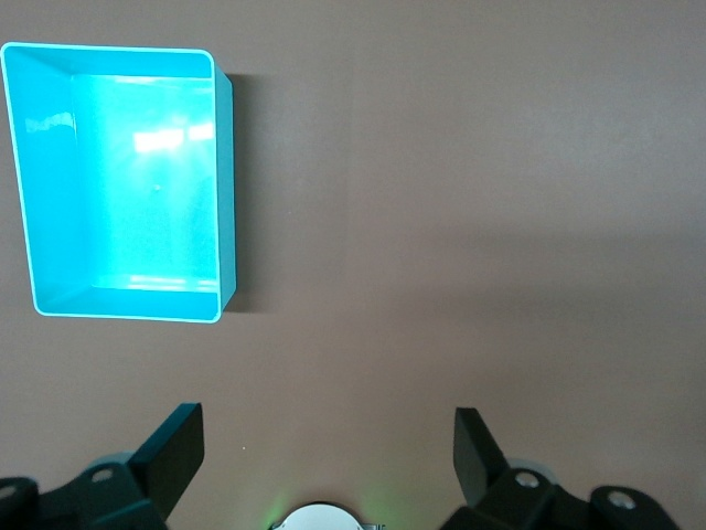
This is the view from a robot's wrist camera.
How much distance separates the camera from the bin at x=225, y=188 (cm)?
Answer:
54.2 cm.
Which is nearer in depth, the surface at x=307, y=96 or the surface at x=472, y=432?
Answer:
The surface at x=472, y=432.
Give the depth of the surface at x=109, y=454 relative to the camera. Answer in cm.
Answer:
69.5 cm.
Identify whichever of the surface at x=224, y=139 and the surface at x=567, y=357 lies farther from the camera.
Answer:
The surface at x=567, y=357.
The surface at x=597, y=166 is how far from the camera (cm)?
Answer:
59.0 cm.
What distance separates the surface at x=637, y=231 from the camera (cm)?
Answer:
60.9 cm.
